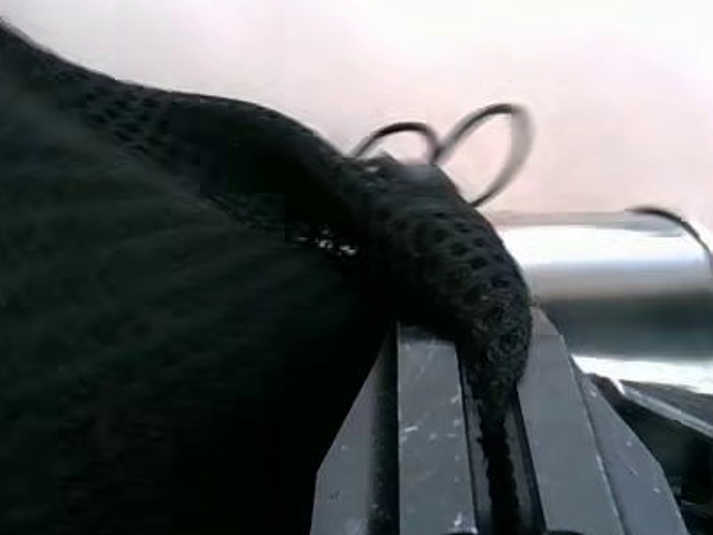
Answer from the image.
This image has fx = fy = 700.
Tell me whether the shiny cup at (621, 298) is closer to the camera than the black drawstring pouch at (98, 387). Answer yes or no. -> No
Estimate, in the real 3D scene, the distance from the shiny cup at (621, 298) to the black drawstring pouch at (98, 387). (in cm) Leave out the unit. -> 8.0
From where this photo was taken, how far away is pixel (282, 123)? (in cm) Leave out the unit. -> 10.9
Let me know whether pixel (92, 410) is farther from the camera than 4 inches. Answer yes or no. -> No
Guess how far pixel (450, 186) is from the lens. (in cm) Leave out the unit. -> 9.1
